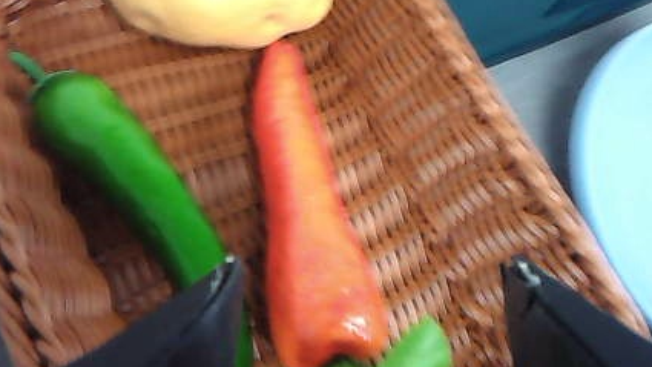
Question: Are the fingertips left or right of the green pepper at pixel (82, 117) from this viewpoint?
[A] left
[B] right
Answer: [B] right

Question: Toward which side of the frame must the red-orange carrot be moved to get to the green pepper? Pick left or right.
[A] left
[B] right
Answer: [A] left

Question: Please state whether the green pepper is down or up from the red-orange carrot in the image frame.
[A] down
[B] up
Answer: [B] up

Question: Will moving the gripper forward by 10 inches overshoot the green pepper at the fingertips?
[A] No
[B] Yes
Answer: [B] Yes

